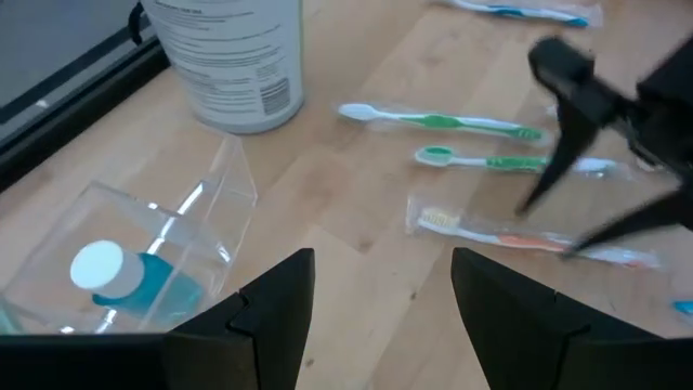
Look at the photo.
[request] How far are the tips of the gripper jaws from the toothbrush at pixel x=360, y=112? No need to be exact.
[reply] 23 centimeters
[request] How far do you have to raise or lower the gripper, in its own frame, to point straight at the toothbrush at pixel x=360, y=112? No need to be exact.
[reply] up by 2 centimeters
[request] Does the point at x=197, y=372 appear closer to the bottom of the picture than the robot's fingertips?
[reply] yes
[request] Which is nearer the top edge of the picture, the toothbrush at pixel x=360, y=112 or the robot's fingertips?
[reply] the toothbrush at pixel x=360, y=112
